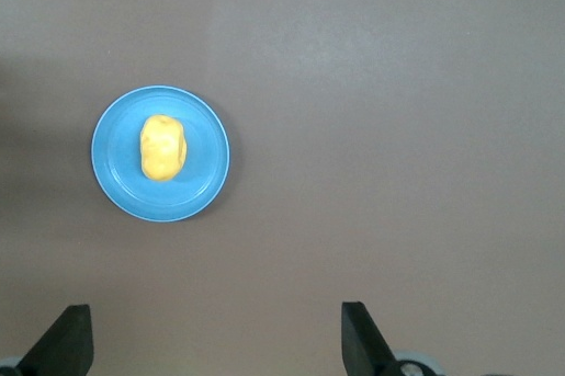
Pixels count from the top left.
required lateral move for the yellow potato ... left
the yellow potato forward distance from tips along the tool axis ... 42 centimeters
